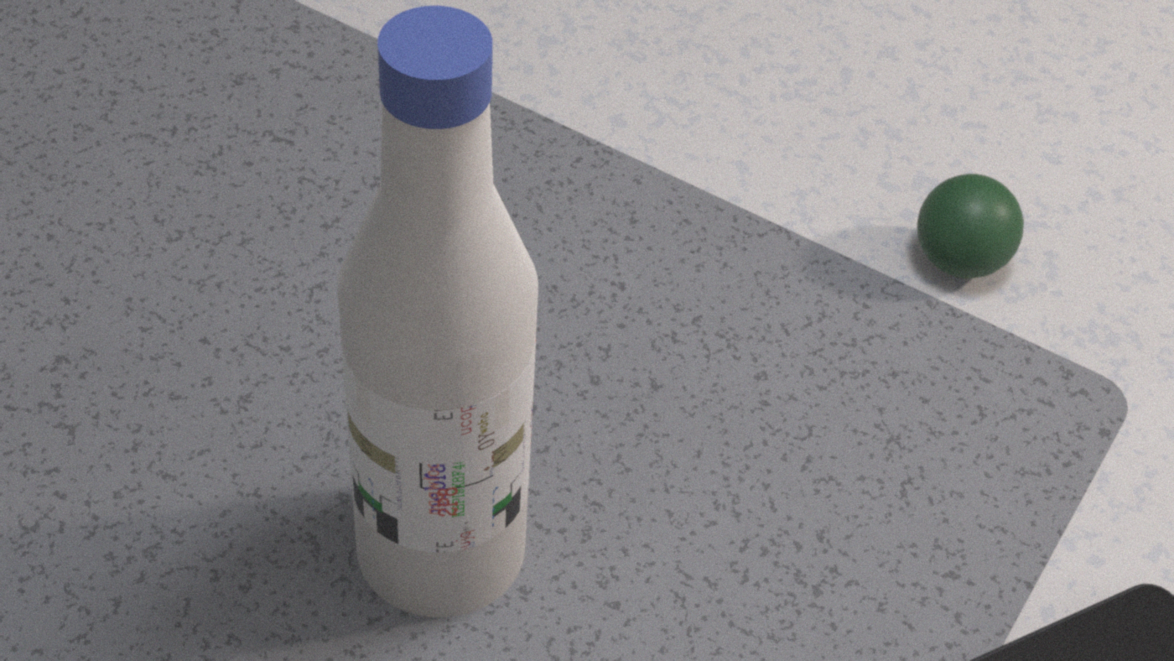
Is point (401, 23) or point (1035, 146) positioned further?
point (1035, 146)

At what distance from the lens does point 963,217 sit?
0.713 meters

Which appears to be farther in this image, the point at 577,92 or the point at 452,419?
the point at 577,92

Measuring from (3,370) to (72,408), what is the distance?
0.111 feet

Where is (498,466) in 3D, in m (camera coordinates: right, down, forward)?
(-0.028, 0.043, 0.568)

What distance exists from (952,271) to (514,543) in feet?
0.751

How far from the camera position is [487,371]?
52.8 centimetres

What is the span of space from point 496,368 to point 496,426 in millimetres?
28

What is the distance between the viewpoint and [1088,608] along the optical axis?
2.061 feet

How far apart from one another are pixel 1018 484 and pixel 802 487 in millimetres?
82

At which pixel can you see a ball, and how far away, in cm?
(970, 226), 71.2 cm

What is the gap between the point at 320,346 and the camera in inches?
27.48

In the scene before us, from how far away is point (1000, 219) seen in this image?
713mm

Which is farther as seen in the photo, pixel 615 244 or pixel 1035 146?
pixel 1035 146

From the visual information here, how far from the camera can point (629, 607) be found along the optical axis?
2.058ft

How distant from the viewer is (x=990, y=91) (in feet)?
2.697

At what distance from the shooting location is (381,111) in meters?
0.789

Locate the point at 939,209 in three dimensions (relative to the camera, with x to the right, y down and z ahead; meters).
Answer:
(0.142, -0.049, 0.719)
